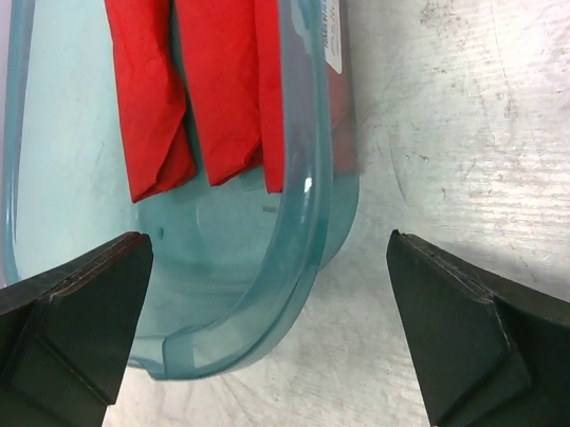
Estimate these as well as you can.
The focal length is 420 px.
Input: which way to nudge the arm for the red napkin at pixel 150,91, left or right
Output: Left.
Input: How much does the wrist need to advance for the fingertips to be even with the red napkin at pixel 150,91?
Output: 14.2 cm.
